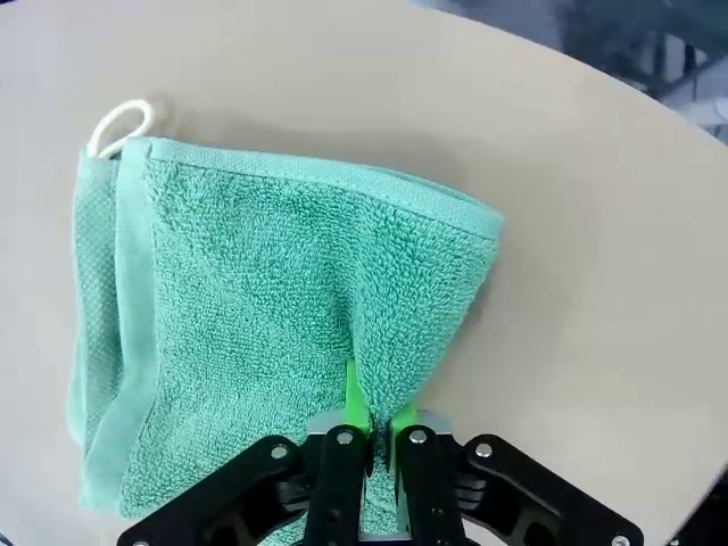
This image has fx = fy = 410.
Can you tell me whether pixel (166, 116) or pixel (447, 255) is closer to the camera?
pixel (447, 255)
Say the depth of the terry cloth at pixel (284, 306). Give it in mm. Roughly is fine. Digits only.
136
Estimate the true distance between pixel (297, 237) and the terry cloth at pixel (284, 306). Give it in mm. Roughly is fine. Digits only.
24
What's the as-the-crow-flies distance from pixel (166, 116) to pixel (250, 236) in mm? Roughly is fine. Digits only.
75
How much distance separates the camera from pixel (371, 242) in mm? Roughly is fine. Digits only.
117
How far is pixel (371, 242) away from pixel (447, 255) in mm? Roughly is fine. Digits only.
22
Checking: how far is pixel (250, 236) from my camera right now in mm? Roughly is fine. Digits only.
130
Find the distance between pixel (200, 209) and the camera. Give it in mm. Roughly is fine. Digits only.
127
